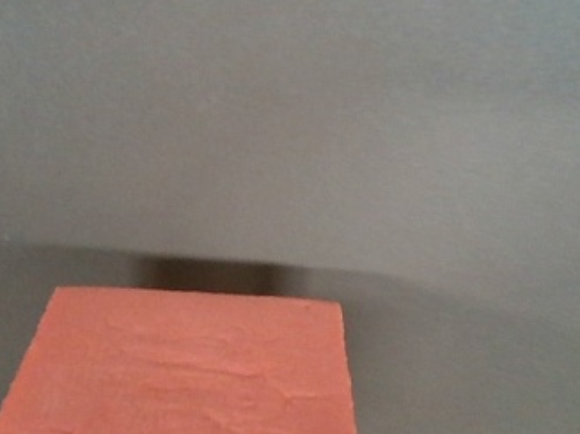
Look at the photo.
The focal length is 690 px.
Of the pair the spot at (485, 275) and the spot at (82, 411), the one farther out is the spot at (485, 275).
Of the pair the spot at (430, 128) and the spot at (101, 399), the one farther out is the spot at (430, 128).
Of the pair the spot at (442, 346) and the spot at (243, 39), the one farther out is the spot at (442, 346).
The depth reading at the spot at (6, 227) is 17.3 centimetres.
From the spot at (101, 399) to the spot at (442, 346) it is 9.8 centimetres.
